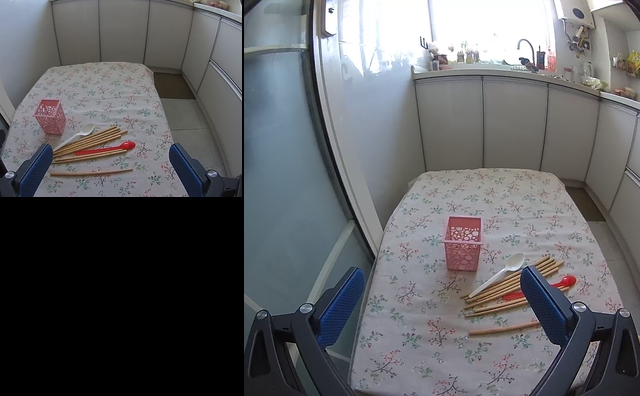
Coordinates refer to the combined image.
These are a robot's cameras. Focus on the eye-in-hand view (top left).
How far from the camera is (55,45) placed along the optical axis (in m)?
1.090

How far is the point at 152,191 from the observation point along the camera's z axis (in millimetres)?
309

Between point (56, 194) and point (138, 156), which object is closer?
point (56, 194)

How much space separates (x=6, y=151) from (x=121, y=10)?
1.166 metres

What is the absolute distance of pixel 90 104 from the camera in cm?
54.9

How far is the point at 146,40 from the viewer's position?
1130mm

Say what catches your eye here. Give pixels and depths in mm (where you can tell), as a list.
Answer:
- pink perforated square holder [50, 116]
- red plastic spoon [107, 149]: 401 mm
- flower-print tablecloth [107, 92]: 609 mm
- white plastic spoon [76, 135]: 413 mm

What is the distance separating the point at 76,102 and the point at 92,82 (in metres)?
0.150

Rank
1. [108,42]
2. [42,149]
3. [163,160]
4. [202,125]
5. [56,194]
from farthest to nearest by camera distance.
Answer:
1. [108,42]
2. [202,125]
3. [163,160]
4. [56,194]
5. [42,149]

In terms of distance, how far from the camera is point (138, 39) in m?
1.124

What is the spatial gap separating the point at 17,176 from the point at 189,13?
136.4cm

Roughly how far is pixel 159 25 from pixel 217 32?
50.5 cm

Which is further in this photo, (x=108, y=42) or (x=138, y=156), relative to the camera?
(x=108, y=42)

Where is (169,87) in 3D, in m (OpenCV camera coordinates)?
(0.454, -0.106, 1.220)

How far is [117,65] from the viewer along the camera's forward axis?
2.547 feet

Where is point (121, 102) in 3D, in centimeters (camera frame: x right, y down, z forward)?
(0.1, 1.6, 56.7)

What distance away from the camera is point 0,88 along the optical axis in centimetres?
36.7

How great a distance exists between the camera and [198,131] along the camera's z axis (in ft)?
2.801
